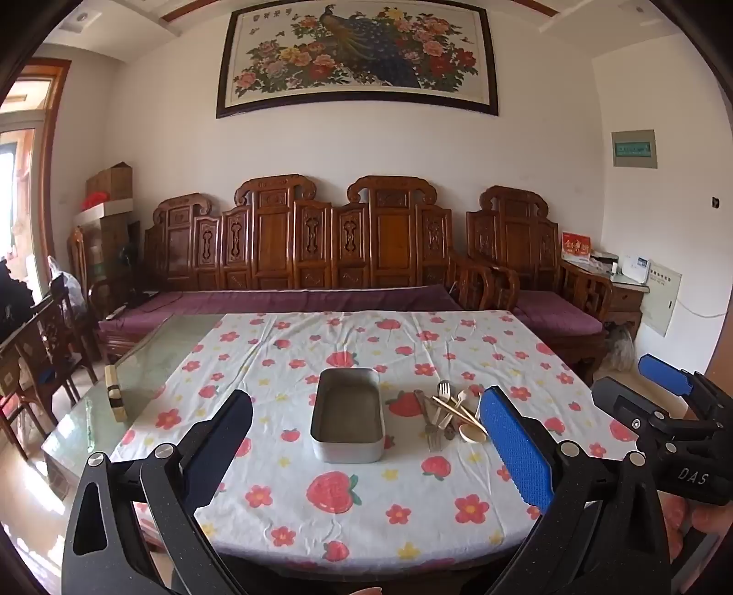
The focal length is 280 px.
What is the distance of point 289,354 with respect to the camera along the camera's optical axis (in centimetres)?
73.3

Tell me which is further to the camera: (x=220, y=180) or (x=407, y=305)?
(x=220, y=180)

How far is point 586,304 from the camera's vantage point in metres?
1.282

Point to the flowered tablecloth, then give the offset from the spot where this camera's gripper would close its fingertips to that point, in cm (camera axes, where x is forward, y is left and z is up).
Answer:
(358, 508), offset (20.7, 1.1, -25.2)

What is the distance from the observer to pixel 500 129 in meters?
1.384

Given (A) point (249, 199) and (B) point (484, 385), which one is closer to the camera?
(B) point (484, 385)

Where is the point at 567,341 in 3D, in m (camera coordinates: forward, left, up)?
(1.099, -0.968, -0.143)

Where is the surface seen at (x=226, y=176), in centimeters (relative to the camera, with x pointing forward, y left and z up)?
(149.7, 89.7, 86.7)

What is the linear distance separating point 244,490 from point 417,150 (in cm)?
174.5

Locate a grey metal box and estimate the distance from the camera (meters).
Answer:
(347, 414), 0.529 meters

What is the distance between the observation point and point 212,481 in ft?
0.228

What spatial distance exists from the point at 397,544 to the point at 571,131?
244.1 centimetres

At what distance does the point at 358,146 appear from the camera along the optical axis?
4.794ft

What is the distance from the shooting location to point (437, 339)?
0.811 m

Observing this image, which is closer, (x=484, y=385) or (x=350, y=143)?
(x=484, y=385)

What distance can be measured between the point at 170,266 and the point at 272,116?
3.942ft

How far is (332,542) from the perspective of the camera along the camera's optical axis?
282 mm

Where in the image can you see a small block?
(115, 392)

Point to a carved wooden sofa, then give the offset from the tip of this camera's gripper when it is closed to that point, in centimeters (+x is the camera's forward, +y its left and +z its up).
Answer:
(321, 256), offset (145.5, 25.6, 34.8)

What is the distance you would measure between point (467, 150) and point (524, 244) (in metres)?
0.693

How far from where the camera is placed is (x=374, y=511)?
1.093 ft
